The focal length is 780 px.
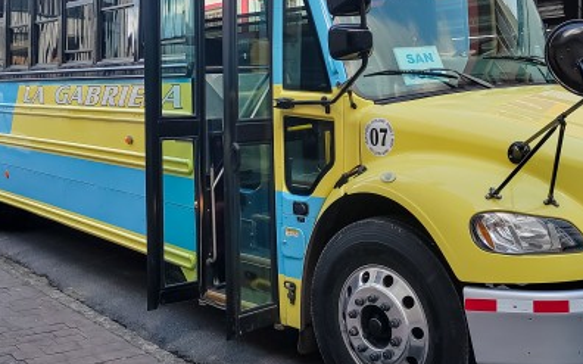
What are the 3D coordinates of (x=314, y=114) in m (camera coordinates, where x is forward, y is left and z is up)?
(4.23, -0.12, 0.37)

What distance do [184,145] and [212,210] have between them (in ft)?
1.58

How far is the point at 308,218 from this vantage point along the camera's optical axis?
14.1 feet

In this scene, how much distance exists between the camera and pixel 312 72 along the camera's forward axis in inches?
168

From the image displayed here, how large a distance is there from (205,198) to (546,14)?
9228 millimetres

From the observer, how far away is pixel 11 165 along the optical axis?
337 inches

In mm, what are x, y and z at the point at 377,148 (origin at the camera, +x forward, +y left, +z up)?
(3944, -436, 171)

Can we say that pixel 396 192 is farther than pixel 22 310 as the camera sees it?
No

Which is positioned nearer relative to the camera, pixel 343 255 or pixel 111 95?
pixel 343 255

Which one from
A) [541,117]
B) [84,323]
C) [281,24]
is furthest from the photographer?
[84,323]

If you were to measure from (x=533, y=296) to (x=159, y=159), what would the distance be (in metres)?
2.74

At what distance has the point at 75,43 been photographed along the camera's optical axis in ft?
23.1

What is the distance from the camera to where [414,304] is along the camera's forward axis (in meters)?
3.65

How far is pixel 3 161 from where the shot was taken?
8754mm

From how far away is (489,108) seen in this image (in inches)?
149

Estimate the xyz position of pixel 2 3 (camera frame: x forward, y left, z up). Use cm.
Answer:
(858, 307, 190)

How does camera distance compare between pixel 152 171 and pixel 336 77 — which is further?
pixel 152 171

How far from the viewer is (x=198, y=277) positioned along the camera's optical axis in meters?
5.25

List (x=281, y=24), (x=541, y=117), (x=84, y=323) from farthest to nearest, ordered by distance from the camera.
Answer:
(x=84, y=323), (x=281, y=24), (x=541, y=117)

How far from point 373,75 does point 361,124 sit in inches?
11.0

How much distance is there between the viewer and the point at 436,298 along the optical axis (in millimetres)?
3510

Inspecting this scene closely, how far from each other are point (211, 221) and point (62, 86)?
2820 millimetres

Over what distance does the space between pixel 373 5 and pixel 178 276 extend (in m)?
2.34
